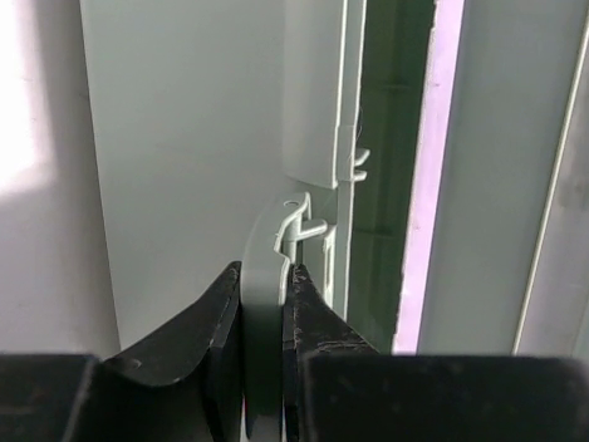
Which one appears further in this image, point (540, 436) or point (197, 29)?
point (197, 29)

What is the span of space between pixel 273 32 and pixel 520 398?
0.429ft

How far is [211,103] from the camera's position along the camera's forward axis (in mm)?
161

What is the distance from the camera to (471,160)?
27.5 cm

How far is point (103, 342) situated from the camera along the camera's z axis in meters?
0.246

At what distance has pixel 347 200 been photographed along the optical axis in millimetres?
151

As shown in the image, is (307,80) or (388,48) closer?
(307,80)

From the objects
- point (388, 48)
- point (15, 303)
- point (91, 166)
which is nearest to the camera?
point (15, 303)

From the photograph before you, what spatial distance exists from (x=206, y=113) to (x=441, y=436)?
14.7 centimetres

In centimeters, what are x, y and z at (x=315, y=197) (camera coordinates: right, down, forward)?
(0.7, -0.7, 15.2)

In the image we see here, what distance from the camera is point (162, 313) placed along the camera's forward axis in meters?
0.213

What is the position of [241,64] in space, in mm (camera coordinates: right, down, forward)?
(-16, -48, 151)

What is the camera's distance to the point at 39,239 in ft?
0.660

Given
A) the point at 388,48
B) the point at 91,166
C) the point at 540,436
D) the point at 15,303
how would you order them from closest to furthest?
the point at 540,436, the point at 15,303, the point at 91,166, the point at 388,48

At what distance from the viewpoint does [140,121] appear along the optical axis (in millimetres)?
177

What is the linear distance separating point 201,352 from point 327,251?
7.7 centimetres

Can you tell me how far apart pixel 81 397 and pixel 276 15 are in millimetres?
126

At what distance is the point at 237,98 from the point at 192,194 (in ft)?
0.135

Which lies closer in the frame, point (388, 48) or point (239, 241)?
point (239, 241)

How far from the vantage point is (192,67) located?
160mm

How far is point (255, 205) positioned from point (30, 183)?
0.095m

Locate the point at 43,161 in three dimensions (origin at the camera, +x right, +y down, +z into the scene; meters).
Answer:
(-0.101, -0.024, 0.194)

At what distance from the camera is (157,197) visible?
187 mm
